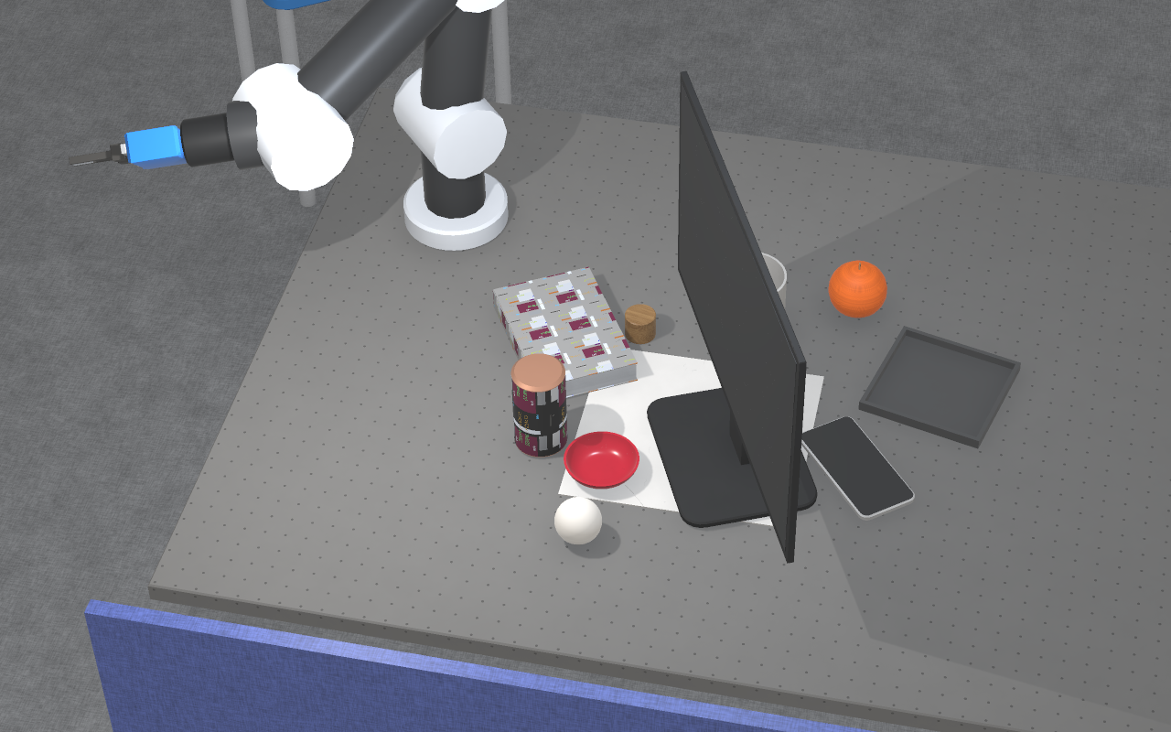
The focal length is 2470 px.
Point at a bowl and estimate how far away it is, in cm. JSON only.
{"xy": [601, 459], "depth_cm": 304.1}
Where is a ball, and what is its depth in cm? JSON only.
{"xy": [578, 521], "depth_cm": 291.0}
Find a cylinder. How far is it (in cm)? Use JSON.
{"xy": [639, 324], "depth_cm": 317.0}
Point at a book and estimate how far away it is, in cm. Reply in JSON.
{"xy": [567, 328], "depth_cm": 317.0}
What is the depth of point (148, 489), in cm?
394.8
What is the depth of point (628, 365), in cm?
312.0
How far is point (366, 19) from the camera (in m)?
2.998
